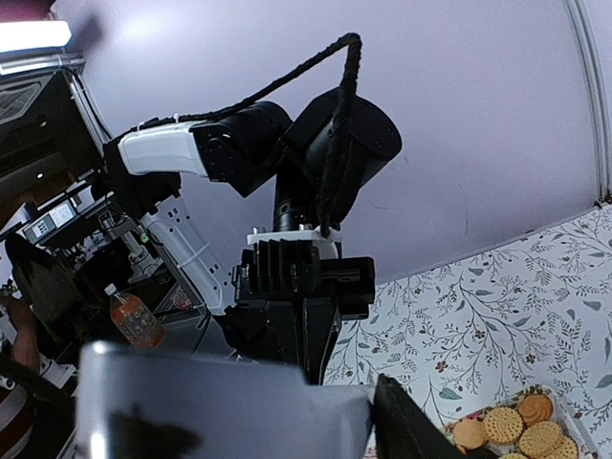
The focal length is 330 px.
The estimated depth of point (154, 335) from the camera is 76.1 centimetres.
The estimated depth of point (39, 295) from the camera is 197.2 centimetres.
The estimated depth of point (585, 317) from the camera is 32.7 centimetres.
